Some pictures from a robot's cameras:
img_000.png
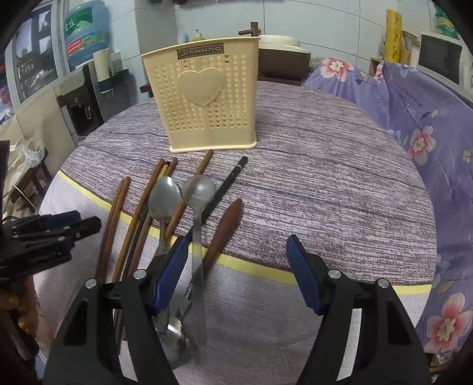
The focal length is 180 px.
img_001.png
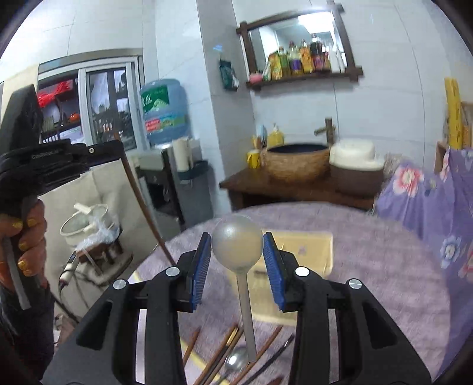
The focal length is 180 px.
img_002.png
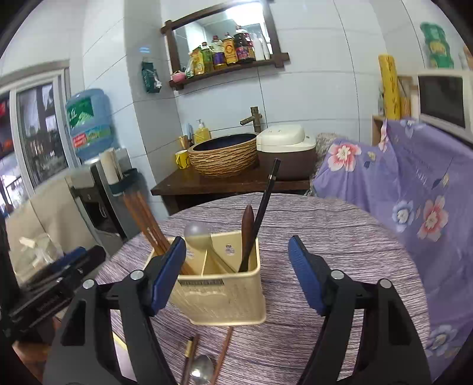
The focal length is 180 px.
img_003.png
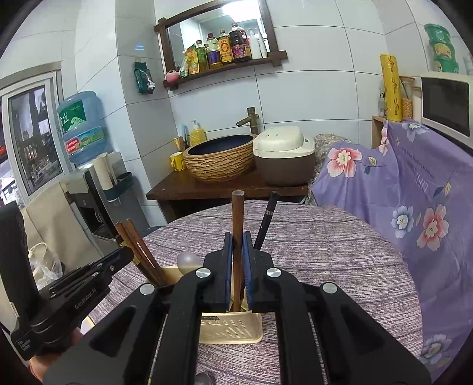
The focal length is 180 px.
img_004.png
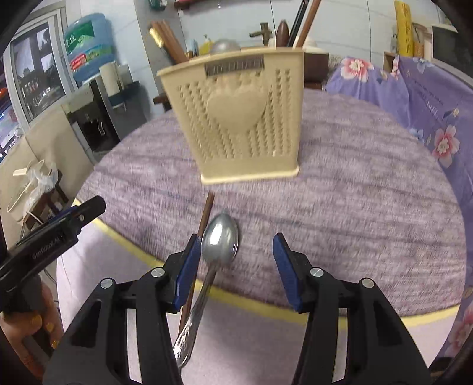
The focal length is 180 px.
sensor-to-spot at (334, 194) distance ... 19.6cm
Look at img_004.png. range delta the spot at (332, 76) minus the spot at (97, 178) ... 20.4cm
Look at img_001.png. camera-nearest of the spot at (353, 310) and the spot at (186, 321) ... the spot at (353, 310)
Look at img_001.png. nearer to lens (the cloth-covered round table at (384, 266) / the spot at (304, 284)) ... the spot at (304, 284)
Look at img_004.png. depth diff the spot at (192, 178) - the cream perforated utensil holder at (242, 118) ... 8.5cm
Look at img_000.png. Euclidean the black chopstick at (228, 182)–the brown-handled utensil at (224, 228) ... 6.2cm
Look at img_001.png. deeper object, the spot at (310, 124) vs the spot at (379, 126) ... the spot at (310, 124)
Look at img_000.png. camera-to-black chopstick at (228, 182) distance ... 20.6cm
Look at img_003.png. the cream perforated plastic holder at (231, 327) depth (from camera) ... 17.8cm
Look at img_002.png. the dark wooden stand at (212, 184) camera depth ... 80.6cm
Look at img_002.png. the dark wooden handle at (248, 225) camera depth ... 21.2cm
